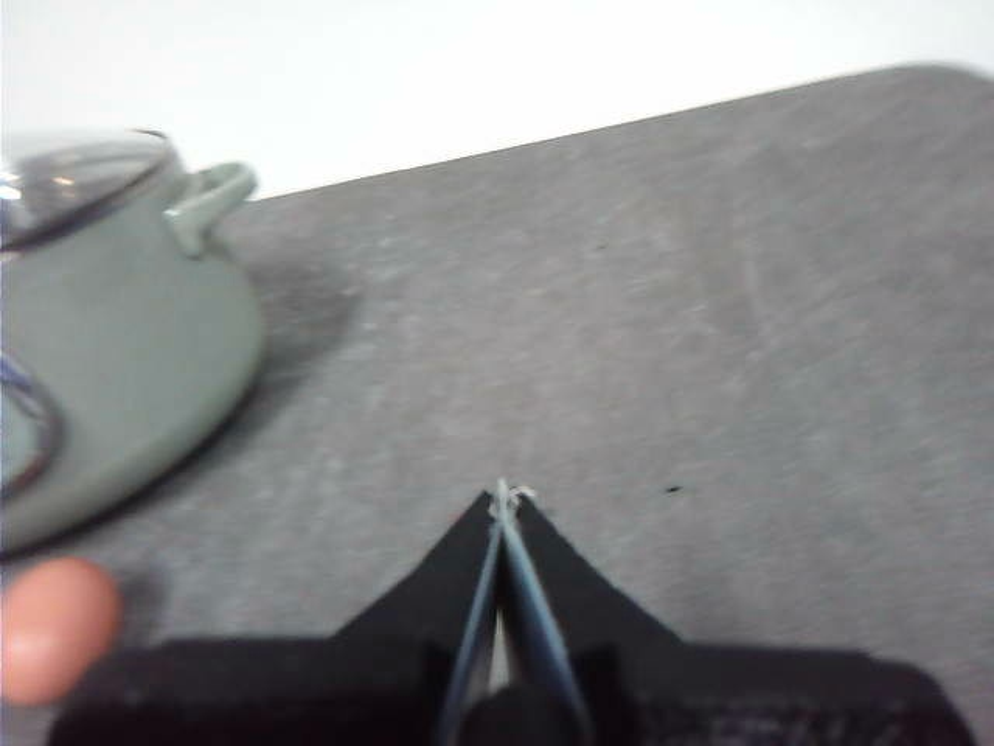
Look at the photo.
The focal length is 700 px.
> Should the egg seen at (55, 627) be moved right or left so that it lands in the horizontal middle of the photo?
Right.
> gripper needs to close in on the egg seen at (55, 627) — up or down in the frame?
Down.
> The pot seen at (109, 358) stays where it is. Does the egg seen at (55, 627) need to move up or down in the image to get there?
Up.
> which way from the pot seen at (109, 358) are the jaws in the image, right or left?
Right.
